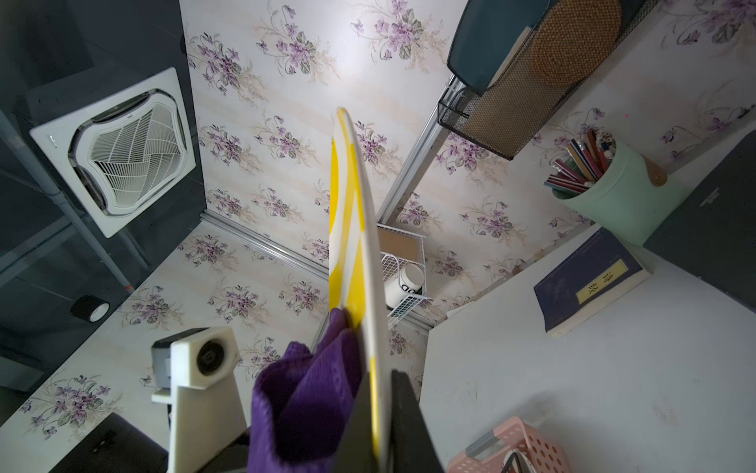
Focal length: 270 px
Give me the width of the blue book, please. In centimetres, please. Format: JSON
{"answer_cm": 12.5}
Give the depth of the blue book relative to the camera. In centimetres, please. Format: JSON
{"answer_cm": 48.9}
